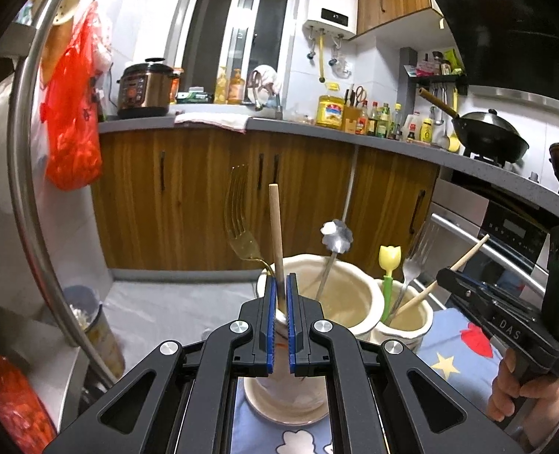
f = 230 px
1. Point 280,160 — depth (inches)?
approximately 36.2 in
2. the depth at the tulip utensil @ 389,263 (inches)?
approximately 8.2 in
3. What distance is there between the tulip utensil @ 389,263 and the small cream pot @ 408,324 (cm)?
approximately 6.9 cm
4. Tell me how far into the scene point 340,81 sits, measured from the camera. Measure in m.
approximately 1.306 m
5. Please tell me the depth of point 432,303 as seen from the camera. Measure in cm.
approximately 52.2 cm
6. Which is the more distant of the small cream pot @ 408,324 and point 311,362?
the small cream pot @ 408,324
